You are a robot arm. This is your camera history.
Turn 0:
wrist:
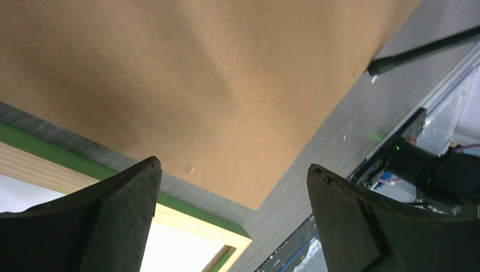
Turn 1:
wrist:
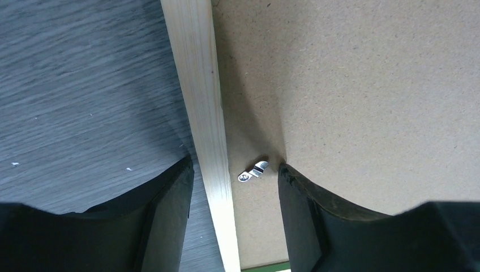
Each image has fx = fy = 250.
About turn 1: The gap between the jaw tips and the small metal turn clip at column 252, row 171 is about 14 mm.
